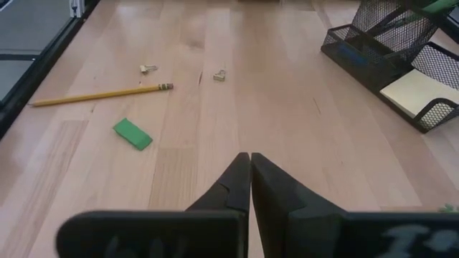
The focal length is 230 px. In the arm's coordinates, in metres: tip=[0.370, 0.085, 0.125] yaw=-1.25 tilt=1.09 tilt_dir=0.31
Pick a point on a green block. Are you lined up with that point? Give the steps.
Green block: pixel (126, 129)
Spot straight below the gripper: (238, 246)
Error right in the image: about -0.134 m
Error up in the image: about 0.127 m
Image right, in the arm's axes = (cos(yaw), sin(yaw)) = (cos(-1.25), sin(-1.25)) = (0.315, -0.949)
Image up, in the arm's axes = (-sin(yaw), cos(yaw)) = (0.949, 0.315)
Move = error right * image right + error up * image up = -0.134 * (0.315, -0.949) + 0.127 * (0.949, 0.315) = (0.078, 0.167) m
Goal = tip + move = (0.370, 0.085) + (0.078, 0.167) = (0.448, 0.252) m
Distance to move = sqrt(0.078^2 + 0.167^2) = 0.184 m
Lined up (within 0.02 m)? 0.184 >= 0.02, so no
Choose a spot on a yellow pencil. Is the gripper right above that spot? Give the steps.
Yellow pencil: pixel (166, 86)
Spot straight below the gripper: (238, 246)
Error right in the image: about -0.099 m
Error up in the image: about 0.207 m
Image right, in the arm's axes = (cos(yaw), sin(yaw)) = (cos(-1.25), sin(-1.25)) = (0.315, -0.949)
Image up, in the arm's axes = (-sin(yaw), cos(yaw)) = (0.949, 0.315)
Move = error right * image right + error up * image up = -0.099 * (0.315, -0.949) + 0.207 * (0.949, 0.315) = (0.165, 0.159) m
Goal = tip + move = (0.370, 0.085) + (0.165, 0.159) = (0.535, 0.244) m
Distance to move = sqrt(0.165^2 + 0.159^2) = 0.229 m
Lined up (within 0.02 m)? 0.229 >= 0.02, so no
